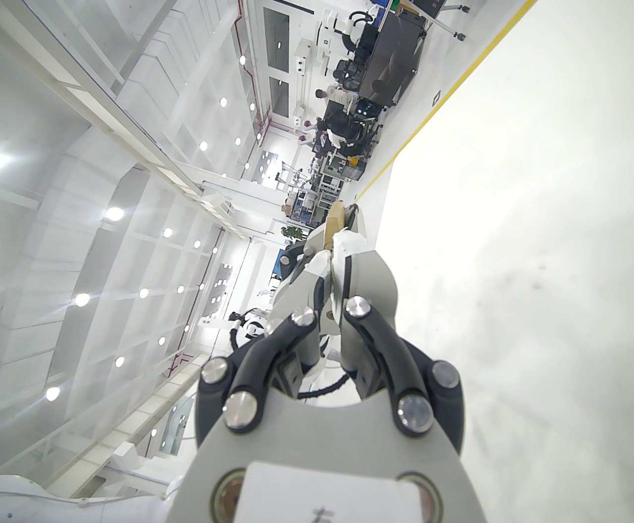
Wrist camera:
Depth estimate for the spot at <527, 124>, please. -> Estimated at 24.9 cm.
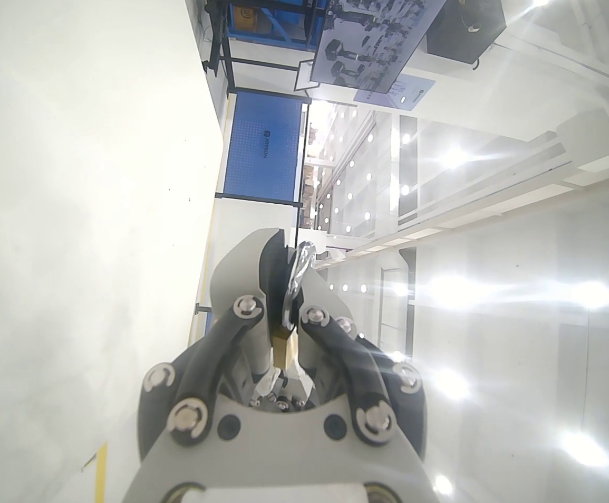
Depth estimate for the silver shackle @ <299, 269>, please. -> Estimated at 13.3 cm.
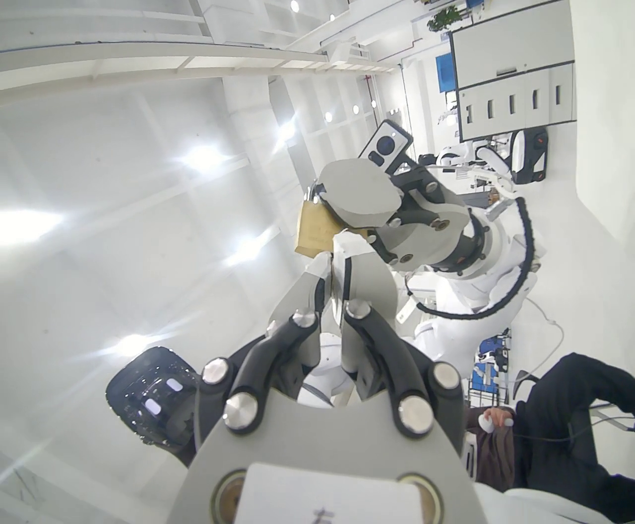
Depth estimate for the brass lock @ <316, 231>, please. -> Estimated at 15.1 cm.
